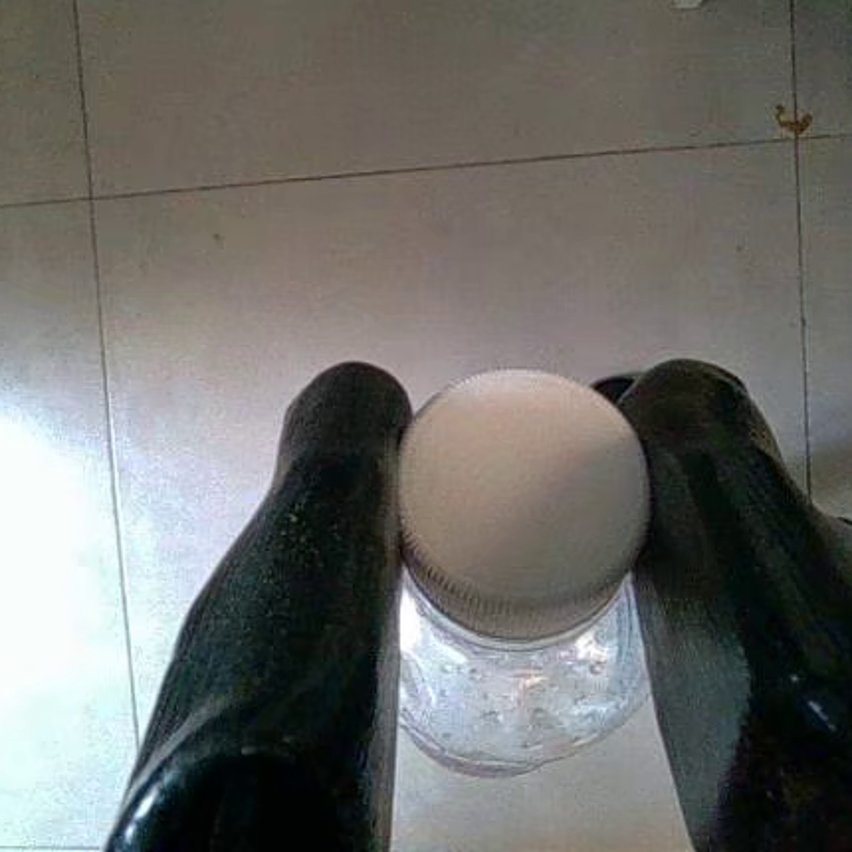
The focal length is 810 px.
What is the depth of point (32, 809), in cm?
74.2
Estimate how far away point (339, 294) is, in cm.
66.6
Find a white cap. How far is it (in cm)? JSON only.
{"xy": [524, 490], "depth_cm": 8.2}
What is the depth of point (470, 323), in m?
0.655
